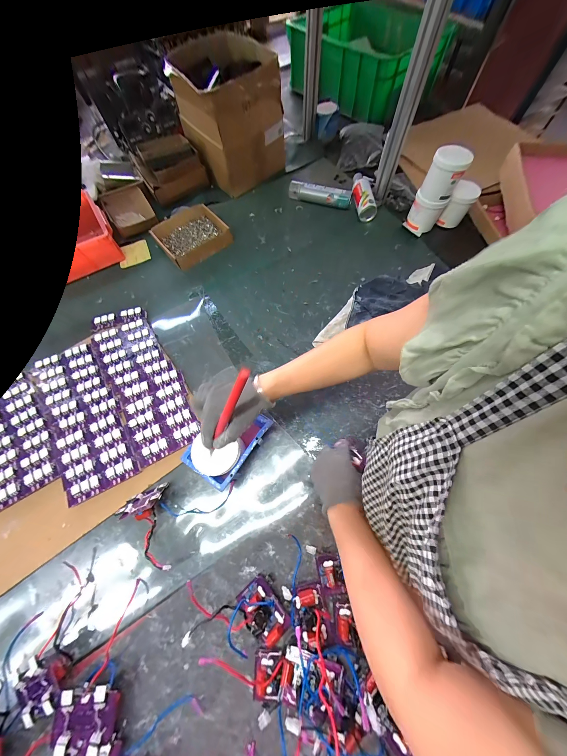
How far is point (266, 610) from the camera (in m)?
0.427
